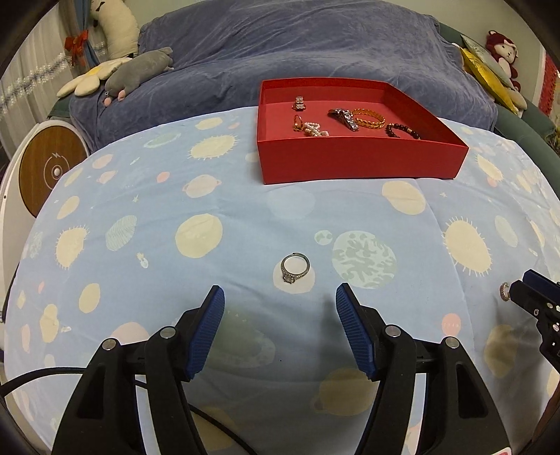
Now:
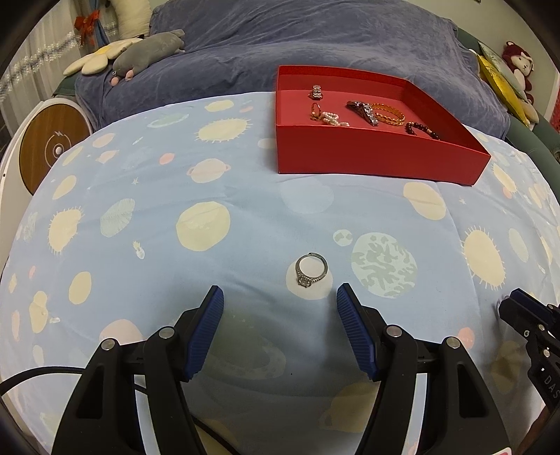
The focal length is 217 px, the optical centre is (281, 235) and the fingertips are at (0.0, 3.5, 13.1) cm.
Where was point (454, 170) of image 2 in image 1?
[434, 166]
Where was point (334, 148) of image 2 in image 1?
[313, 157]
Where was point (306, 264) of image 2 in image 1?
[290, 263]
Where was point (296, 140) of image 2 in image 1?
[278, 154]
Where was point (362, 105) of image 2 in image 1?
[342, 112]
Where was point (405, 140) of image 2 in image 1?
[383, 142]
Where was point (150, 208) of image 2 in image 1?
[151, 222]
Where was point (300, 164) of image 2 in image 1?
[284, 174]
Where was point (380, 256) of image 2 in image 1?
[359, 251]
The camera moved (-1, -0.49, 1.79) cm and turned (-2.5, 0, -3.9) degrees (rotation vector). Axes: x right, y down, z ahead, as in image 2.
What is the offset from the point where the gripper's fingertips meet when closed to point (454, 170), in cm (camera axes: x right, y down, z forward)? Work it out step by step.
Match in image 1: (434, 166)
Lens distortion: too large to triangulate
Estimated depth ≈ 16.8 cm
Right of the camera ≈ 18.3 cm
Down from the camera ≈ -6.9 cm
Offset = (right, down, depth) - fingertips = (18.3, -6.9, 16.8) - (0.0, 3.5, 13.1) = (18.3, -10.4, 3.7) cm
Would closing now pinch that exact spot? no
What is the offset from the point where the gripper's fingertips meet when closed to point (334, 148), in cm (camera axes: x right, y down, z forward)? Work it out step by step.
Match in image 1: (313, 157)
Lens distortion: too large to triangulate
Estimated depth ≈ 16.2 cm
Right of the camera ≈ 4.3 cm
Down from the camera ≈ -7.0 cm
Offset = (right, down, depth) - fingertips = (4.3, -7.0, 16.2) - (0.0, 3.5, 13.1) = (4.3, -10.5, 3.1) cm
Would closing now pinch that exact spot? no
